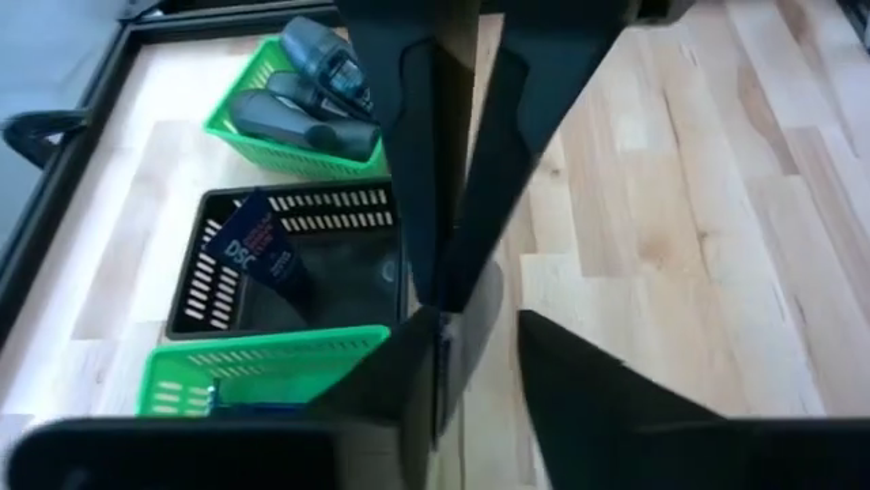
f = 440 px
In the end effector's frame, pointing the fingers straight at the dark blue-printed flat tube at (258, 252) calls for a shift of 12.4 centimeters left and 4.1 centimeters down.
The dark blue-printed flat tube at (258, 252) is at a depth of 27.6 centimeters.
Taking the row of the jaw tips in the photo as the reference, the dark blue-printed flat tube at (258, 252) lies above it.
